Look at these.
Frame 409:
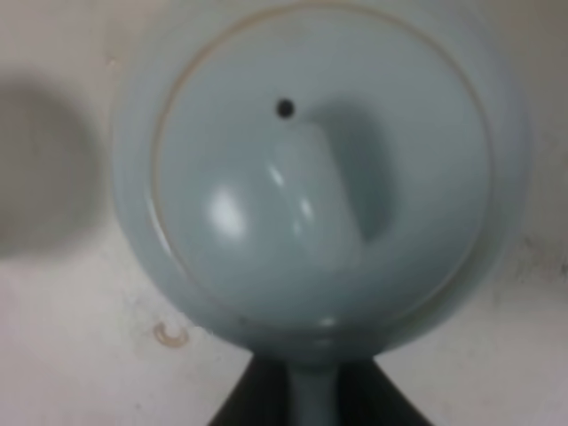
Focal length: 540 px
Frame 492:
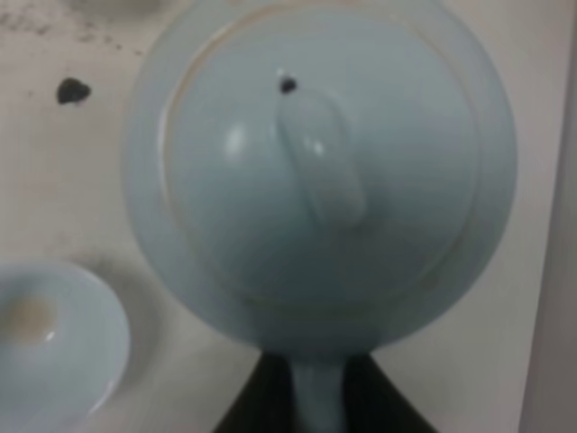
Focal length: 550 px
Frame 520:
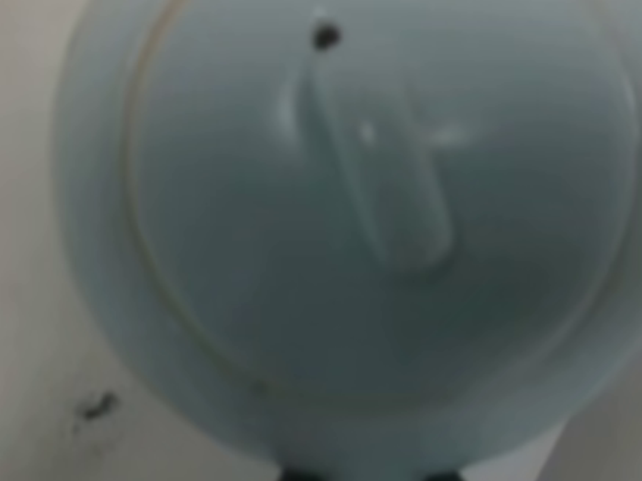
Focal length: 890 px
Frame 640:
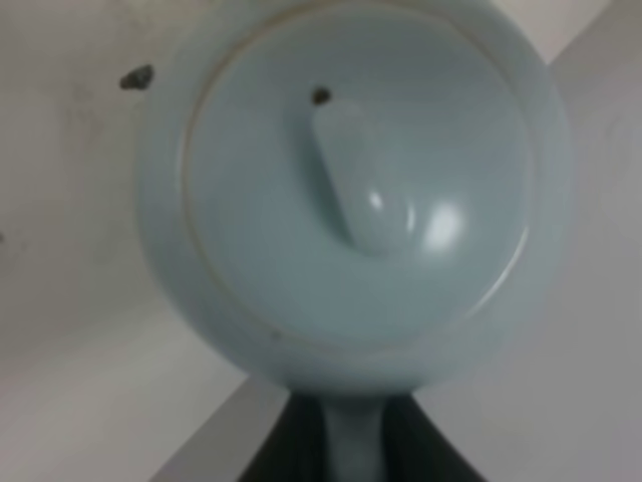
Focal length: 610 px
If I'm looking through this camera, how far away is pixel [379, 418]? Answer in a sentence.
Pixel [379, 418] sits 10.6 cm from the camera.
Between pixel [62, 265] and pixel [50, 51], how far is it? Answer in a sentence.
The direct distance between pixel [50, 51] and pixel [62, 265] works out to 7.9 cm.
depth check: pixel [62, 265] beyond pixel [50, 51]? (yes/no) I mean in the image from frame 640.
Yes.
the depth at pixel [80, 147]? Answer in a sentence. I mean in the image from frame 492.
Pixel [80, 147] sits 21.0 cm from the camera.
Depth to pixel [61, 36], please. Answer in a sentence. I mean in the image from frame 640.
From the look of it, pixel [61, 36] is 16.3 cm from the camera.
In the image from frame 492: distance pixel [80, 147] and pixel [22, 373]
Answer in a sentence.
Between pixel [80, 147] and pixel [22, 373], the distance is 8.4 cm.
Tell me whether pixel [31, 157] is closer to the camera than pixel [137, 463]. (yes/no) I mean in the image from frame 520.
Yes.
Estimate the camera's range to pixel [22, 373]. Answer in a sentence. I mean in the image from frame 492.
The camera sees pixel [22, 373] at a depth of 19.5 cm.
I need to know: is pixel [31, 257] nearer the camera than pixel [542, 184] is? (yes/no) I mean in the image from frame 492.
Yes.
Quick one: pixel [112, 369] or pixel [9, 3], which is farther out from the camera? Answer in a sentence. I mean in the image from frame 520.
When pixel [9, 3] and pixel [112, 369] are compared by camera distance, the farther is pixel [112, 369].
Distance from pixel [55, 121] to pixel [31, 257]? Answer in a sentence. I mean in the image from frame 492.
Pixel [31, 257] and pixel [55, 121] sit about 5.2 cm from each other.
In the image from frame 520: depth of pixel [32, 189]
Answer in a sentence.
Pixel [32, 189] is at a depth of 18.7 cm.
